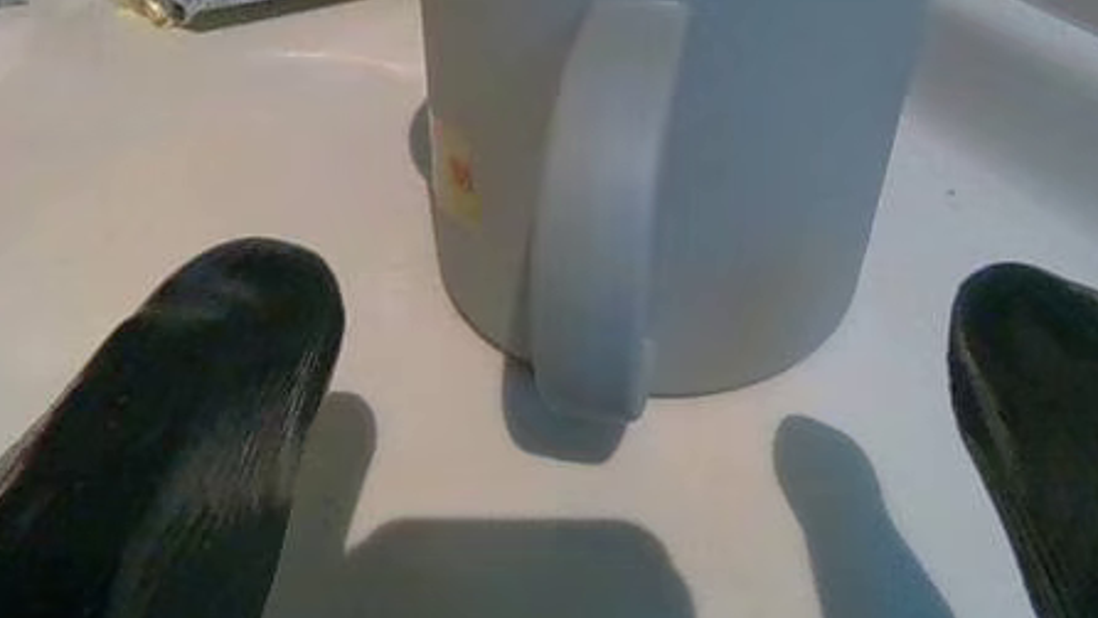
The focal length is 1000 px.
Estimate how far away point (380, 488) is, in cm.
13.7
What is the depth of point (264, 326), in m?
0.085
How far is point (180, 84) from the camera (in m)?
0.232
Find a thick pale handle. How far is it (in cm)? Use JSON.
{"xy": [592, 257], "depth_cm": 10.0}
